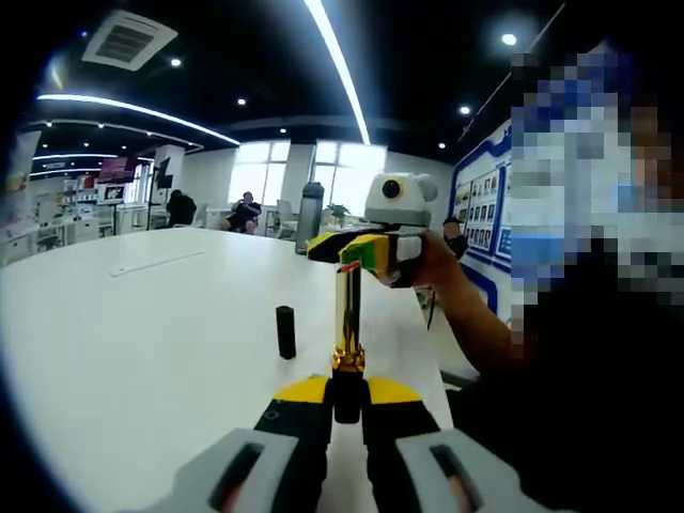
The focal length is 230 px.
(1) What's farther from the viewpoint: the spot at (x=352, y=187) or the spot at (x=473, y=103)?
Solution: The spot at (x=352, y=187)
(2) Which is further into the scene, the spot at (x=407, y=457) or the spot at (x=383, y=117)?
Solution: The spot at (x=383, y=117)
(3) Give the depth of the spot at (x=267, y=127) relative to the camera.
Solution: 391 cm
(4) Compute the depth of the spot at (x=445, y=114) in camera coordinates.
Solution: 268 cm
